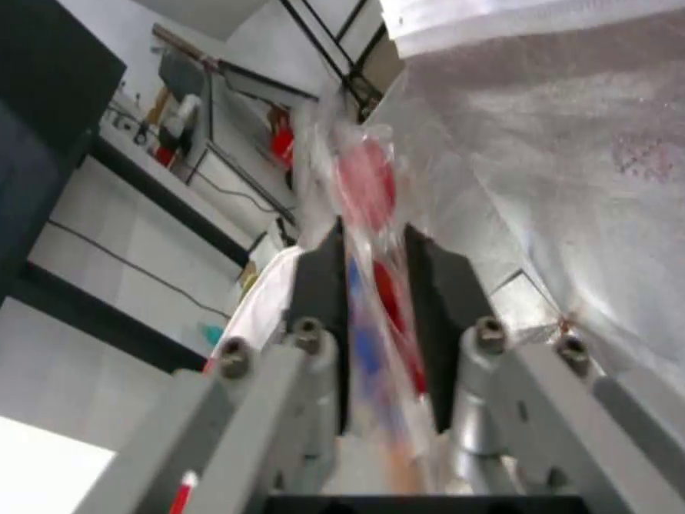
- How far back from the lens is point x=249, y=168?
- Looks like 203.0 centimeters.
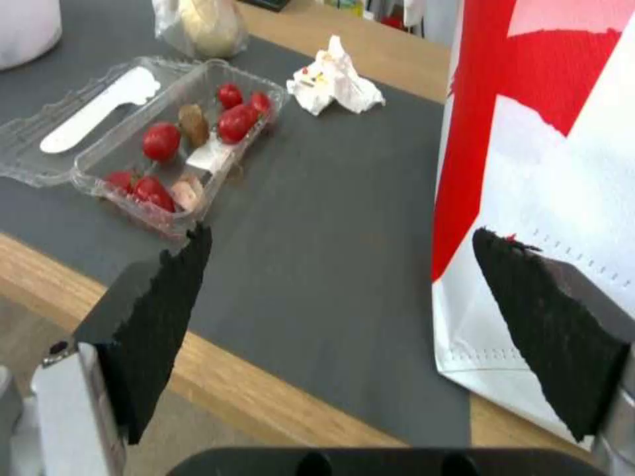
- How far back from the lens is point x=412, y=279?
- Looks like 27.0 centimeters.
